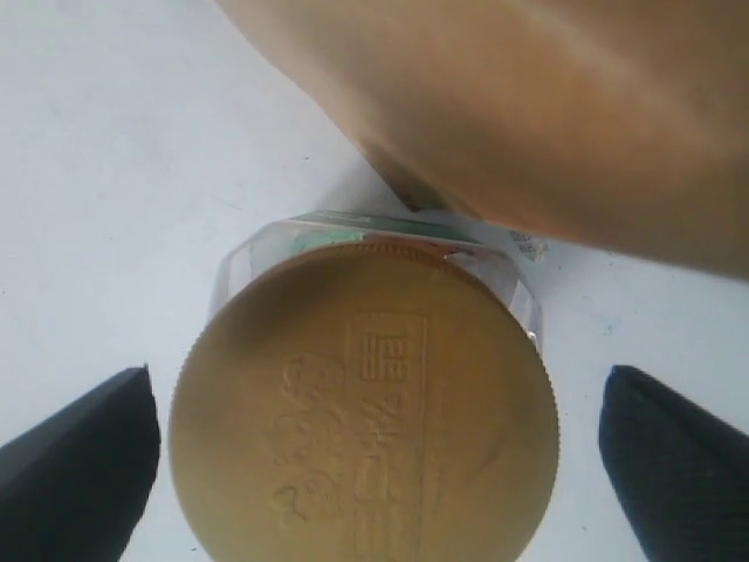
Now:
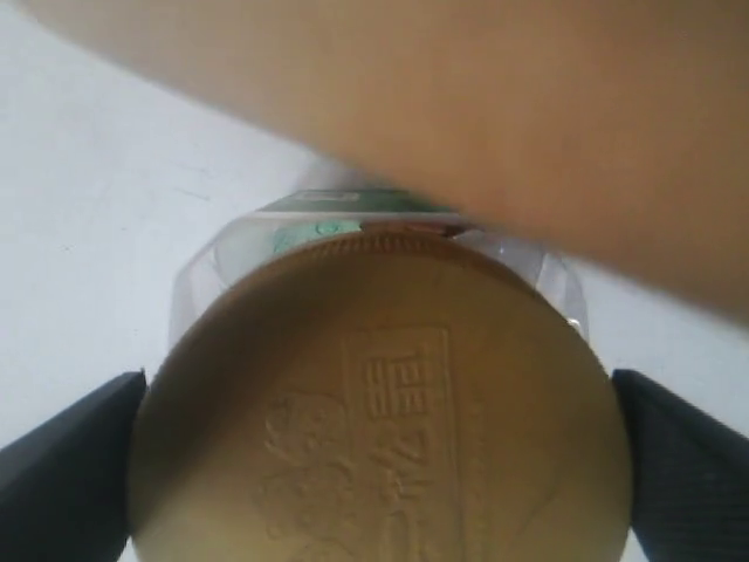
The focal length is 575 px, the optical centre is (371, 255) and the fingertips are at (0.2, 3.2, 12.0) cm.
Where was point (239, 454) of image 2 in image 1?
[260, 395]
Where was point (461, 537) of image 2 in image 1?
[420, 482]
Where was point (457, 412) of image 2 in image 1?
[427, 383]
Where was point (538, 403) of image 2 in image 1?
[490, 384]
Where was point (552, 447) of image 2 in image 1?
[497, 419]
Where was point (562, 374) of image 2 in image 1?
[511, 364]
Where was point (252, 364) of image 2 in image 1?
[278, 327]
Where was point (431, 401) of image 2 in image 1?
[409, 372]
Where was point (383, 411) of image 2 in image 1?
[372, 375]
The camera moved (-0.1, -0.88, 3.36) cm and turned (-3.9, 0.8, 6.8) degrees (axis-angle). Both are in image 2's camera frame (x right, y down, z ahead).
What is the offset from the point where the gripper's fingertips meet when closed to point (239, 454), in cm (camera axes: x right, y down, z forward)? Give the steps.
Match in image 1: (260, 395)
Lens distortion: small
Corrected for the turn = (260, 395) rotated by (3.9, -0.8, -6.8) degrees = (268, 367)
Parallax in y = 367 − 454 = -87 px
Pixels from centre = 367 − 255 = 112 px
Depth = (focal length × move down − pixels from centre × move ahead) / parallax = (575 × (-0.88) − 112 × 3.36) / (-87) = (-506 − 376.32) / (-87) = -882.32 / (-87) = 10.1 cm
Right of the camera = (x − centre x) × depth / focal length = (239 − 371) × 10.1 / 575 = -2.3 cm
Down from the camera = (y − centre y) × depth / focal length = (454 − 255) × 10.1 / 575 = 3.5 cm
From the fingertips = (right, down, depth) − fingertips = (-2.3, 3.5, 10.1) − (0.2, 3.2, 12.0) = (-2.5, 0.3, -1.9) cm
Would the fingertips close on that exact spot? maybe
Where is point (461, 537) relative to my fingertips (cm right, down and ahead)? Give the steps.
Match in image 1: (420, 482)
Lens distortion: small
Corrected for the turn = (420, 482) rotated by (3.9, -0.8, -6.8) degrees = (434, 431)
Parallax in y = 431 − 537 = -106 px
Pixels from centre = 431 − 255 = 176 px
Depth = (focal length × move down − pixels from centre × move ahead) / parallax = (575 × (-0.88) − 176 × 3.36) / (-106) = (-506 − 591.36) / (-106) = -1097.36 / (-106) = 10.4 cm
Right of the camera = (x − centre x) × depth / focal length = (461 − 371) × 10.4 / 575 = 1.6 cm
Down from the camera = (y − centre y) × depth / focal length = (537 − 255) × 10.4 / 575 = 5.1 cm
From the fingertips = (right, down, depth) − fingertips = (1.6, 5.1, 10.4) − (0.2, 3.2, 12.0) = (1.4, 1.9, -1.6) cm
Would the fingertips close on that exact spot? maybe
